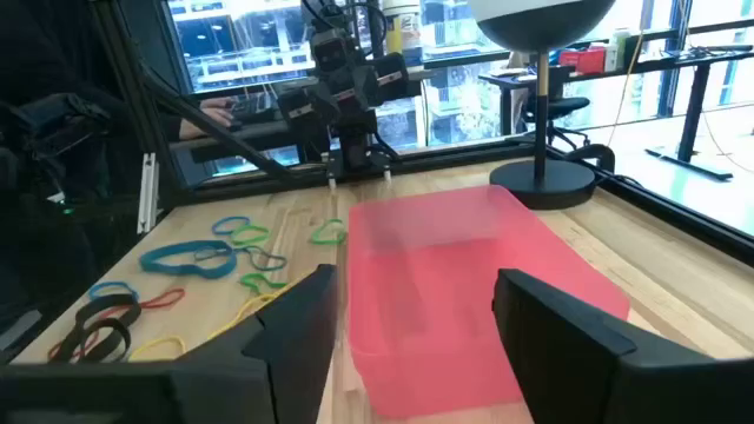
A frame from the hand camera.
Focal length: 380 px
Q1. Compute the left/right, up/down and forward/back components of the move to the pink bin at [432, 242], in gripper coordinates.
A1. 4.8 cm right / 14.4 cm down / 33.5 cm forward

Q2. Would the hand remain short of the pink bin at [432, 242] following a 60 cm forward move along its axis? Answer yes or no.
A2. No

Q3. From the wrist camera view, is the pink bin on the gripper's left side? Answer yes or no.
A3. No

